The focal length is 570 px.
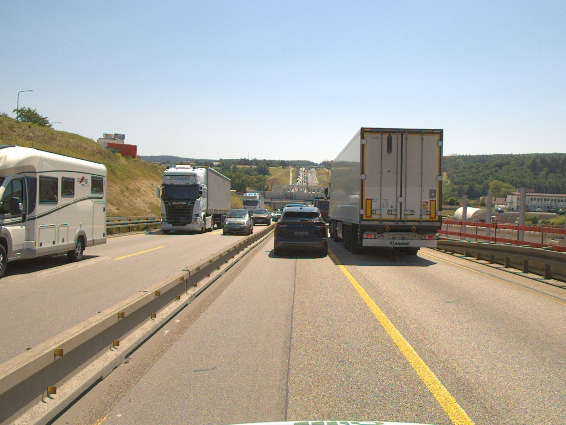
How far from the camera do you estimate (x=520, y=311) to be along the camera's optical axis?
28.4 ft

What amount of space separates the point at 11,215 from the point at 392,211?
10.4m

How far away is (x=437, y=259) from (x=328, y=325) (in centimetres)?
1125

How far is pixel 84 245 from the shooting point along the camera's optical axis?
16247mm

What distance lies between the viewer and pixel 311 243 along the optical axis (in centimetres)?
1805

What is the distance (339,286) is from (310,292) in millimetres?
1013

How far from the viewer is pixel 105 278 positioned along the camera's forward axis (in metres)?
12.0

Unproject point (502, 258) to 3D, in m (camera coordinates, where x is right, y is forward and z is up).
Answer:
(6.75, 17.30, -1.36)

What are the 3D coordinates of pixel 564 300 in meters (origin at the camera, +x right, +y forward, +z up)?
(4.96, 9.86, -1.48)

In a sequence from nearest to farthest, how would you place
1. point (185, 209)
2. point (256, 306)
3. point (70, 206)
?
point (256, 306) → point (70, 206) → point (185, 209)

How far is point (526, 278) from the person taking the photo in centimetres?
1312

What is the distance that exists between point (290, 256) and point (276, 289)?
7.60m

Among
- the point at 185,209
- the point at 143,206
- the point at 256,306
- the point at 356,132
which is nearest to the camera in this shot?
the point at 256,306

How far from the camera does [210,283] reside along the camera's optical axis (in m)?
11.4

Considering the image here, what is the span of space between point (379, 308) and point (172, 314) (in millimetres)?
3209

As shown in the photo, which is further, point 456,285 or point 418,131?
point 418,131

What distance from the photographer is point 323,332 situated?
7.17 m

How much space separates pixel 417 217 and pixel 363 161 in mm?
2350

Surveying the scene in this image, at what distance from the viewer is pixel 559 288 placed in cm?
1153

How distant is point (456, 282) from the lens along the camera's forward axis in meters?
12.3

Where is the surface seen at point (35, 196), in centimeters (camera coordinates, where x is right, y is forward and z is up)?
(-569, 1343, 36)

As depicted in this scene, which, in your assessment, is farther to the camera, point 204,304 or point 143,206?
point 143,206

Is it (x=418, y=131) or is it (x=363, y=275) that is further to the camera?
(x=418, y=131)
